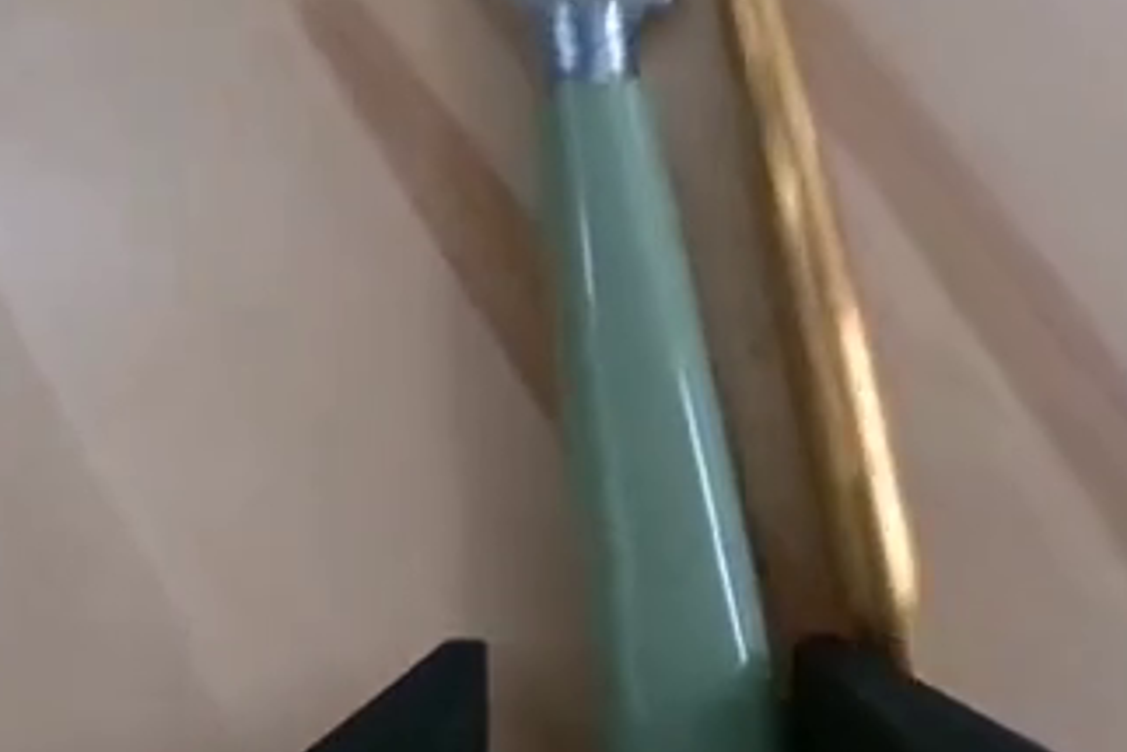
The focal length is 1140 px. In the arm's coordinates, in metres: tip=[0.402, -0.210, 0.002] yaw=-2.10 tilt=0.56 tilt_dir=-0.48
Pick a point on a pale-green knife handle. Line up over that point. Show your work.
Pale-green knife handle: pixel (670, 596)
Going straight down, the gripper lands at: (651, 684)
Gap right in the picture ≈ 0.002 m
Gap up in the picture ≈ 0.008 m
Picture right, in the arm's axes = (cos(yaw), sin(yaw)) = (cos(-2.10), sin(-2.10)) = (-0.505, -0.863)
Picture up, in the arm's axes = (-sin(yaw), cos(yaw)) = (0.863, -0.505)
Move = gap right × picture right + gap up × picture up = 0.002 × (-0.505, -0.863) + 0.008 × (0.863, -0.505) = (0.006, -0.006) m
Goal = tip + move = (0.402, -0.210) + (0.006, -0.006) = (0.408, -0.216) m
Length of the move = √(0.006² + (-0.006)²) = 0.008 m
Already lined up (within 0.02 m)? 0.008 < 0.02, so yes
